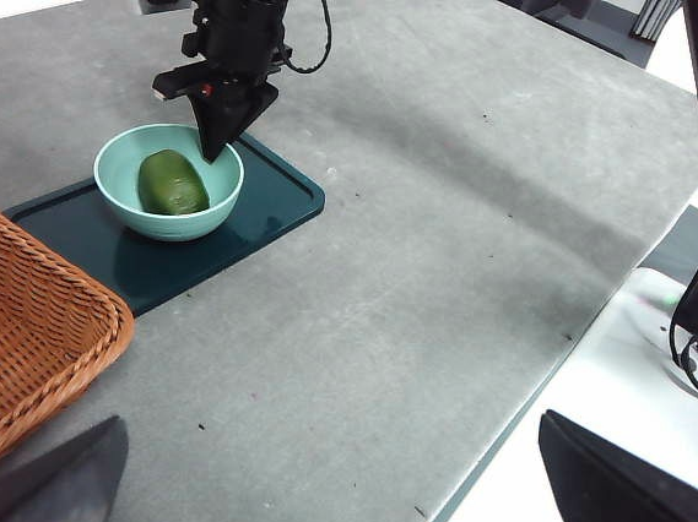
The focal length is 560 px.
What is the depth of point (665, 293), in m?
0.545
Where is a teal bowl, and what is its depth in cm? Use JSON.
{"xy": [196, 221], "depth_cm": 46.5}
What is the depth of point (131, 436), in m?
0.376
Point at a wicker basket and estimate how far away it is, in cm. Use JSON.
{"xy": [6, 319], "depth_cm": 42.4}
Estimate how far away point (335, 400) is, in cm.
41.6
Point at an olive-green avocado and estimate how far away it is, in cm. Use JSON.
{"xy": [172, 181], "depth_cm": 48.6}
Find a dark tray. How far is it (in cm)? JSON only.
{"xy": [265, 208], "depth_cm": 54.6}
